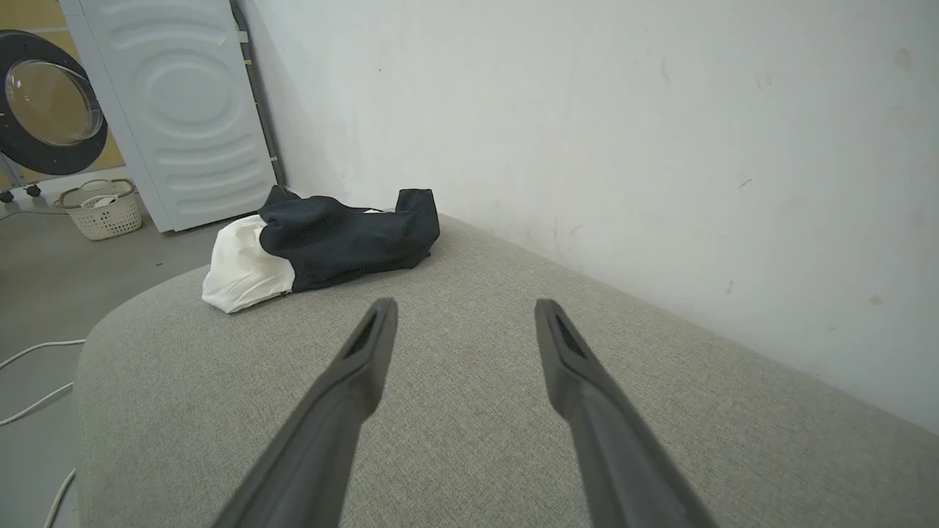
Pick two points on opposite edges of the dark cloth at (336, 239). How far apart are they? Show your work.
Actual size: about 19.0 cm
Edges: (260, 238), (433, 242)
Apparent size = sqrt((433 - 260)^2 + (242 - 238)^2) = 173 px
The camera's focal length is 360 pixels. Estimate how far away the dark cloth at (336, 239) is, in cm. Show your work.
Depth = focal length * actual size / apparent size = 360 * 19.0 / 173 = 39.5 cm
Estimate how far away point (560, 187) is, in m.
0.576
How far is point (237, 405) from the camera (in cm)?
27.8
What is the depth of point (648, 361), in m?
0.311
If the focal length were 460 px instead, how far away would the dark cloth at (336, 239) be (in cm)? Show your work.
Depth = focal length * actual size / apparent size = 460 * 19.0 / 173 = 50.5 cm
